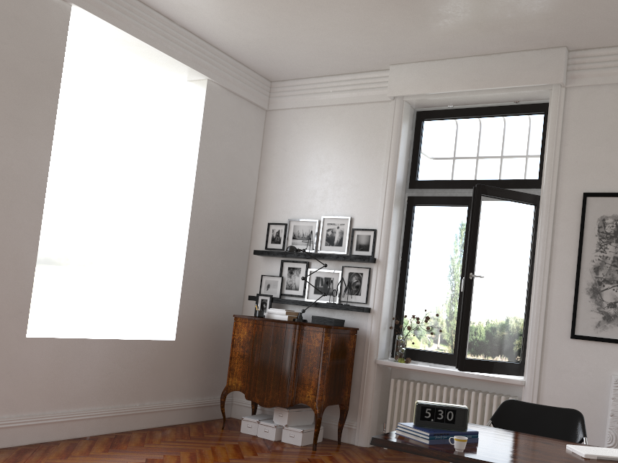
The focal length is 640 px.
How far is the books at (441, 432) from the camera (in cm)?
331.2
